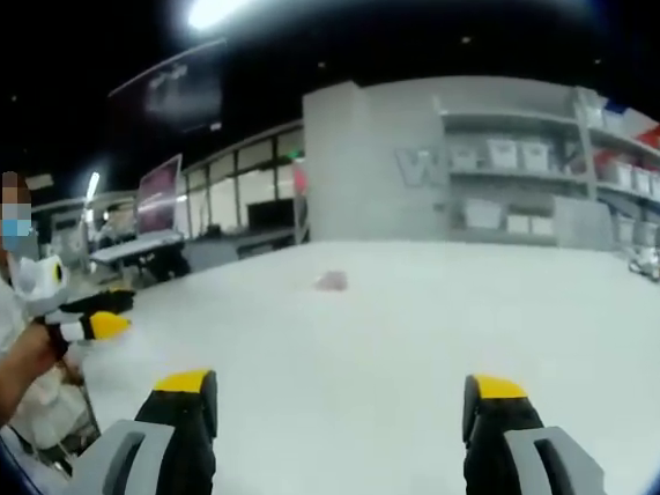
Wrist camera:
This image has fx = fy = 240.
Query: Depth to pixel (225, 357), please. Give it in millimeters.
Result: 250 mm
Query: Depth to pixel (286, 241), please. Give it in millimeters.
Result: 2903 mm
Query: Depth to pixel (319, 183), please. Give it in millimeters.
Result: 2993 mm
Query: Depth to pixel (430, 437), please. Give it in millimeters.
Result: 124 mm
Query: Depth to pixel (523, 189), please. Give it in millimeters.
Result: 2014 mm
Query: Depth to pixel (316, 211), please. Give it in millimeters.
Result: 3068 mm
